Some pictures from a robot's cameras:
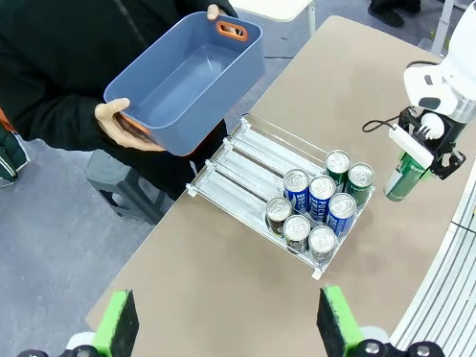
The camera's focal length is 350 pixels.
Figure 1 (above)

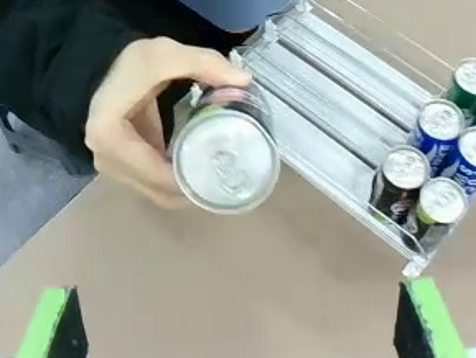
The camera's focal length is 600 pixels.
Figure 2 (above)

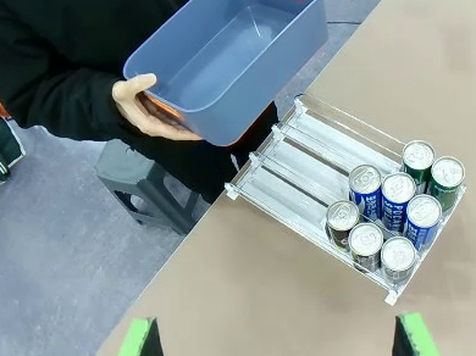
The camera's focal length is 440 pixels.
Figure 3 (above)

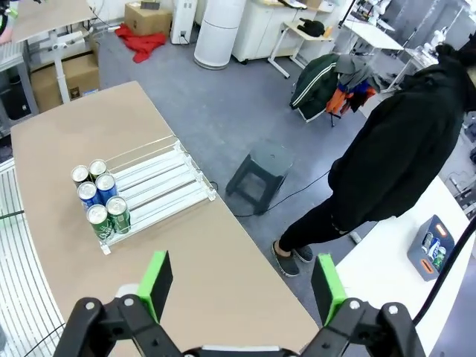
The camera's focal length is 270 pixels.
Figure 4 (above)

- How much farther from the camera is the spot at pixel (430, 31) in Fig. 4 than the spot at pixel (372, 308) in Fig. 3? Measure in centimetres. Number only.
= 325.0
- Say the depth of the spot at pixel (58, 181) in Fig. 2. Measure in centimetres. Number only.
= 176.5
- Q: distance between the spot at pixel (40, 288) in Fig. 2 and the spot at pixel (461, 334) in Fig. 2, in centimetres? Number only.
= 52.6
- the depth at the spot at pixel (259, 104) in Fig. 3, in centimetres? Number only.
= 60.7
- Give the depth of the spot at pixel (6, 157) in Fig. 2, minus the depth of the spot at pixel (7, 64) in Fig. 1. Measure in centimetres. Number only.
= 125.8
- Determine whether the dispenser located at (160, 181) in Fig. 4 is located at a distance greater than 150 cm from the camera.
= No.
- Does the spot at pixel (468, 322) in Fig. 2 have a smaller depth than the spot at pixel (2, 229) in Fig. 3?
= Yes.
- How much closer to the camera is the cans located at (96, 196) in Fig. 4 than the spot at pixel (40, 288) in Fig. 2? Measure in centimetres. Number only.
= 9.9
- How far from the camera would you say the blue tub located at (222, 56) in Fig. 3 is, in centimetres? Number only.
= 69.8
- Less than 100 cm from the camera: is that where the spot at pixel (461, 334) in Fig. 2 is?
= Yes.
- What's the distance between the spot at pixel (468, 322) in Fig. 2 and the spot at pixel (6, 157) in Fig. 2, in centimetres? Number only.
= 154.2
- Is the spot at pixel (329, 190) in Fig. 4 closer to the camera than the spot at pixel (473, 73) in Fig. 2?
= No.
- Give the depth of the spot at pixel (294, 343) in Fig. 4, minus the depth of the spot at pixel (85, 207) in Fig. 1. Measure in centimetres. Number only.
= -131.2
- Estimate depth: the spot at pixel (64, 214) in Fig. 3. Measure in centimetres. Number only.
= 211.4
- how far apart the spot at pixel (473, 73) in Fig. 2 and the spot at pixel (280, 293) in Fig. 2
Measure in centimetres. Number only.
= 34.7
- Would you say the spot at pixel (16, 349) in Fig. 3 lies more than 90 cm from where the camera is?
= Yes.
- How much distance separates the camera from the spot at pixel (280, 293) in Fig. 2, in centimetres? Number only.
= 70.6
